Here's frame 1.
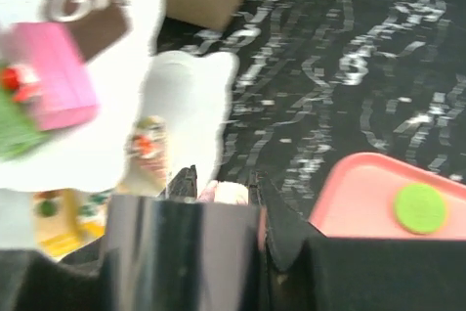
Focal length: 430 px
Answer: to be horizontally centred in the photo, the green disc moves left.
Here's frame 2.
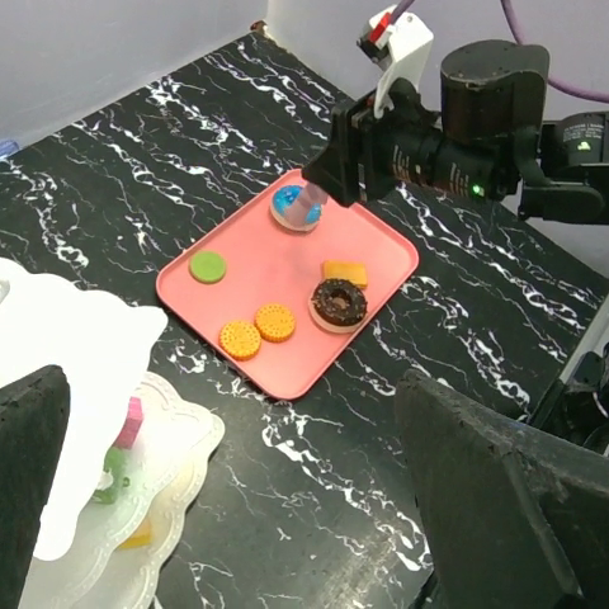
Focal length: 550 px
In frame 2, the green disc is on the left.
